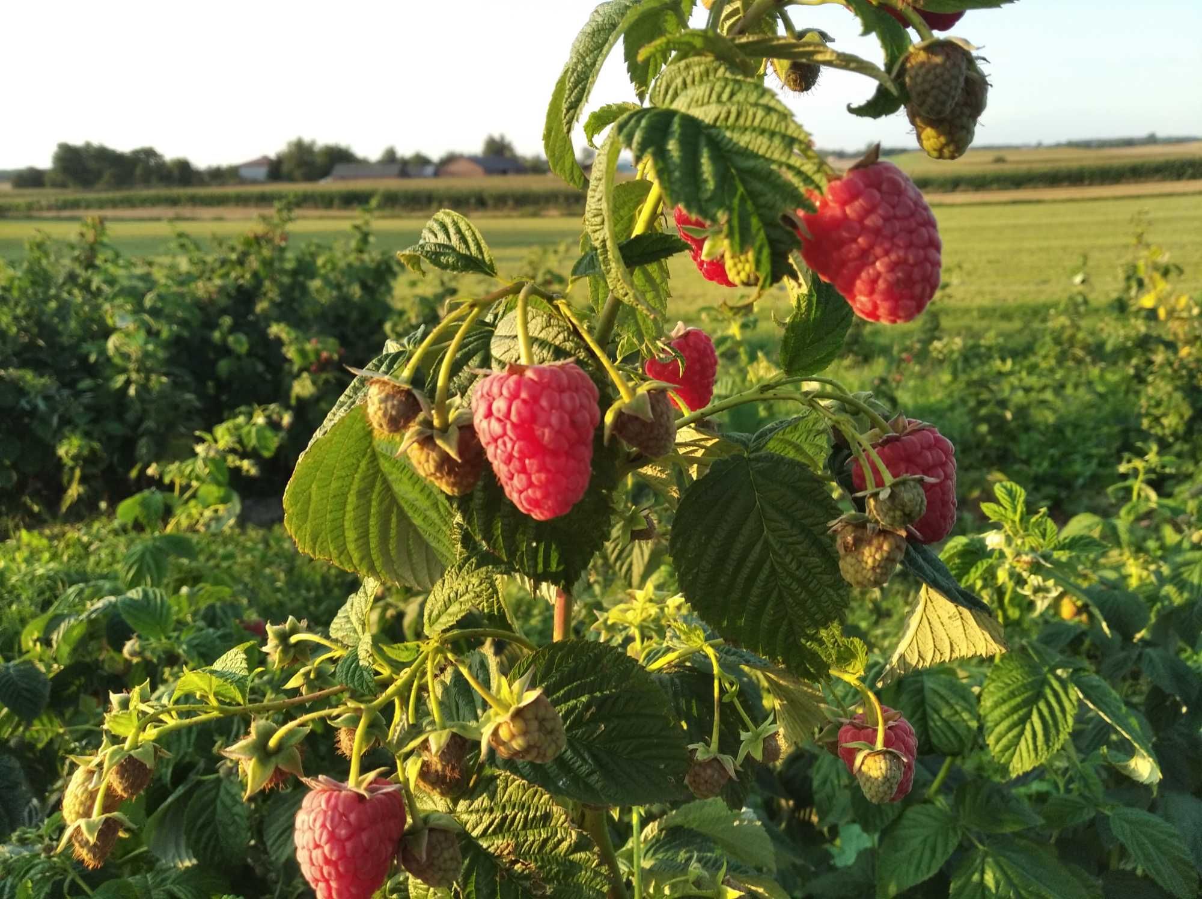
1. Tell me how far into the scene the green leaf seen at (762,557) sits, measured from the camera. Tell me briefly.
Looks like 26.6cm.
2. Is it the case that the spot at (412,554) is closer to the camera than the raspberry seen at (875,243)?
No.
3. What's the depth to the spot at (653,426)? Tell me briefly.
23.3cm.
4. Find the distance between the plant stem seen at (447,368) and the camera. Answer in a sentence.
I'd say 23.6cm.
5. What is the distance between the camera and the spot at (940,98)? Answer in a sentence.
The spot at (940,98) sits about 22.8cm away.
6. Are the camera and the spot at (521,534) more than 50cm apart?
No.
